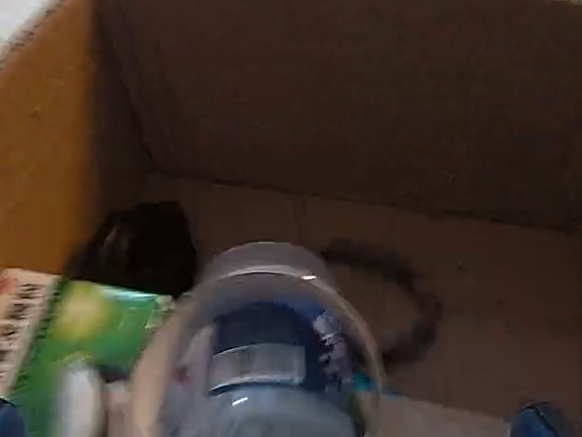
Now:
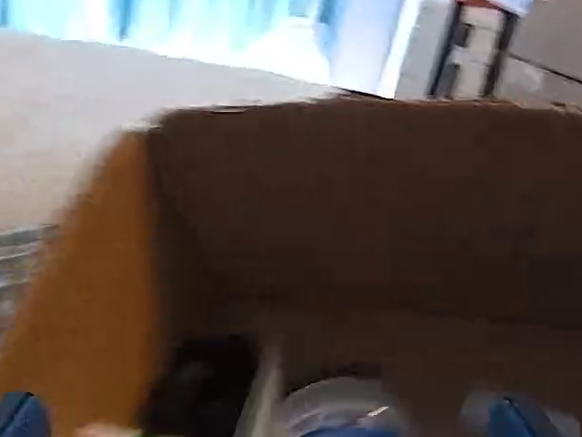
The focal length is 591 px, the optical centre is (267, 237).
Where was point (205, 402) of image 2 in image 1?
[134, 266]
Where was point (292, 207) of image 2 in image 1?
[233, 72]
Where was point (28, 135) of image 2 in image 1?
out of view
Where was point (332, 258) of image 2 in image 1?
[268, 131]
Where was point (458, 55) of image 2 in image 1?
hidden
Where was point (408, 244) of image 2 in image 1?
[344, 118]
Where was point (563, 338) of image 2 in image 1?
[495, 237]
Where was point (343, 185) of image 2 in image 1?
[284, 51]
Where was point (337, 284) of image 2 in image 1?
[272, 161]
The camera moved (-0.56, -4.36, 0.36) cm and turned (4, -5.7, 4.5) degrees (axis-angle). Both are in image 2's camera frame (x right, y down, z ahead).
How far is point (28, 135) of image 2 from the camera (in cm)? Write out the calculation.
In image 1: out of view, so can't triangulate
Depth ~ 43.4 cm
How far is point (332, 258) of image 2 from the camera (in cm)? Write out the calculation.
In image 1: (268, 131)
Lens distortion: small
With the camera's turn undone = (268, 131) rotated by (-4, 5.7, -4.5) degrees = (320, 171)
Disparity in y = 171 - 258 = -87 px
Pixels from centre = 171 - 237 = -66 px
Depth = (focal length * move down - pixels from centre * move ahead) / disparity = (591 * (-4.36) - (-66) * 0.36) / (-87) = (-2576.76 - (-23.76)) / (-87) = -2553 / (-87) = 29.3 cm
